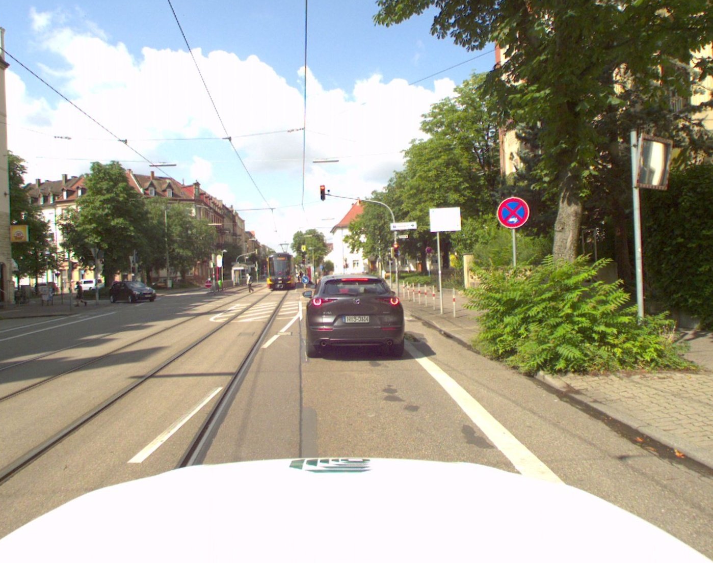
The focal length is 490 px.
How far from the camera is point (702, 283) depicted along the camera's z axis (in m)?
9.92

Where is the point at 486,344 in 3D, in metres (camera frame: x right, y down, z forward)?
(2.42, 1.18, 9.62)

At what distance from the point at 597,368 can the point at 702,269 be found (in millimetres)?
4311

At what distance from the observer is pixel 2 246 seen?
28.8 metres

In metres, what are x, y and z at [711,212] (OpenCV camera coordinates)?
(6.52, -1.28, 9.62)

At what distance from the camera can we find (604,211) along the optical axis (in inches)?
569

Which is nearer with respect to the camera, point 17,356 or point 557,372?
point 557,372

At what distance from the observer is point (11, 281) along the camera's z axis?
29601 millimetres

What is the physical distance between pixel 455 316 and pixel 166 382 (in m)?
10.2

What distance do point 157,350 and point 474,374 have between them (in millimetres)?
6480

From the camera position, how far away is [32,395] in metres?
6.53

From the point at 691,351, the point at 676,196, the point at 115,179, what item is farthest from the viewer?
the point at 115,179

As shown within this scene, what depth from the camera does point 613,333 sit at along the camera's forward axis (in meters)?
7.75

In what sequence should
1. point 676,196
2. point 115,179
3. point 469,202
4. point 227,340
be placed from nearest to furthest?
point 676,196 < point 227,340 < point 469,202 < point 115,179

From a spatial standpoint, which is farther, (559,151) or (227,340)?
(227,340)

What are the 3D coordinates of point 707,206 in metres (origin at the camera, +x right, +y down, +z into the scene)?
(6.44, -1.39, 9.63)

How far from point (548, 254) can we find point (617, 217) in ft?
23.8

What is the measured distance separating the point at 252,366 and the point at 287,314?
33.7ft

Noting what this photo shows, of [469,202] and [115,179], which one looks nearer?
[469,202]

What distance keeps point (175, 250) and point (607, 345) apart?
6590 cm

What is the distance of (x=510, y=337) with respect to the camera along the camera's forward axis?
8.51 meters

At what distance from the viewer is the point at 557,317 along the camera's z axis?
768 cm

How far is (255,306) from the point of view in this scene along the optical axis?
79.0 ft
